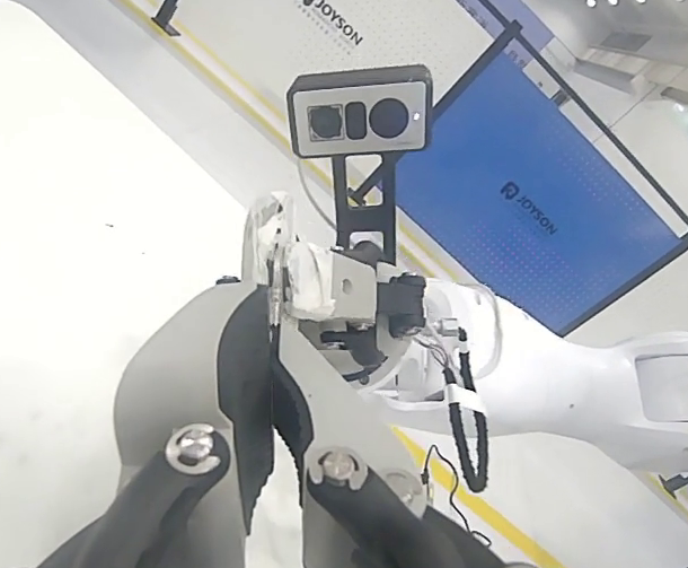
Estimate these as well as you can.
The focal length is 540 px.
How far is point (408,174) from me, looking through this camera? Reply in plain English. Answer: The camera sees point (408,174) at a depth of 3.17 meters.
Check which of point (517,81) and point (200,367) is farther from the camera. Reply in plain English. Answer: Depth comparison of point (517,81) and point (200,367): the farther is point (517,81).
Point (258,66) is how far from the camera? Reply in plain English. Answer: The depth at point (258,66) is 3.01 meters.
When you look at this photo, can you tell me which of the two, point (645,54) or point (331,132), is positioned farther away from the camera that took it? Reply in plain English. Answer: For point (645,54) versus point (331,132), the deeper object is point (645,54).
Does the gap between the lens and point (232,76) exceed 2 meters? (yes/no) Answer: Yes.
If you measured straight from point (200,367) to point (517,81) with a ruler, what would you get? Reply in plain English. Answer: Point (200,367) and point (517,81) sit about 3.11 meters from each other.
